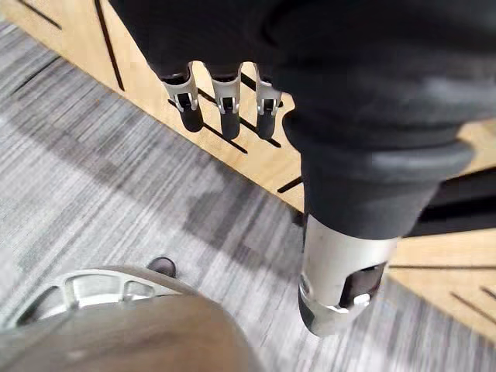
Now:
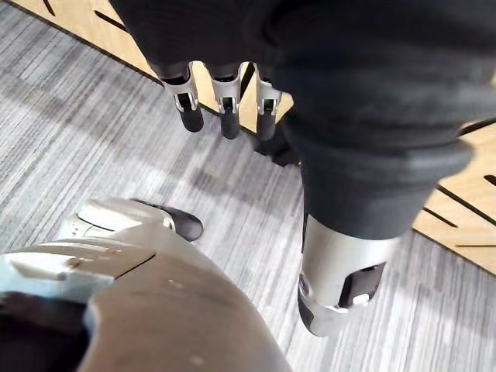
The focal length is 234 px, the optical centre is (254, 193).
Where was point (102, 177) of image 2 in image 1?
[145, 246]
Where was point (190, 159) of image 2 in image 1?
[230, 229]
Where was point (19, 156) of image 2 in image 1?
[67, 222]
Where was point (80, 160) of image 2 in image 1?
[125, 227]
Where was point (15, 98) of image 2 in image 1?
[70, 161]
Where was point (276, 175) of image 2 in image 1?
hidden
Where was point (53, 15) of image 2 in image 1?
[123, 90]
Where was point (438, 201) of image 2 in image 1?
[488, 302]
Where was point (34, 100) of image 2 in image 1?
[89, 164]
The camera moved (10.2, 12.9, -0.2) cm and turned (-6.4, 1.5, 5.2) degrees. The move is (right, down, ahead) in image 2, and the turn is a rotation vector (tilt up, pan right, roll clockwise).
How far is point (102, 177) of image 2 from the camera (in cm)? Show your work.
Match in image 1: (145, 246)
Lens distortion: small
Corrected for the turn = (145, 246) rotated by (6.4, -1.5, -5.2) degrees = (144, 229)
Parallax in y = 229 - 177 = 52 px
Pixels from centre = 229 - 193 = 36 px
Depth = (focal length * move down - pixels from centre * move ahead) / parallax = (234 * 12.9 - 36 * (-0.2)) / 52 = (3018.6 - (-7.2)) / 52 = 3025.8 / 52 = 58.2 cm
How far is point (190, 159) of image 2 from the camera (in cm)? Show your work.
Match in image 1: (230, 229)
Lens distortion: small
Corrected for the turn = (230, 229) rotated by (6.4, -1.5, -5.2) degrees = (226, 205)
Parallax in y = 205 - 159 = 46 px
Pixels from centre = 205 - 193 = 12 px
Depth = (focal length * move down - pixels from centre * move ahead) / parallax = (234 * 12.9 - 12 * (-0.2)) / 46 = (3018.6 - (-2.4)) / 46 = 3021 / 46 = 65.7 cm
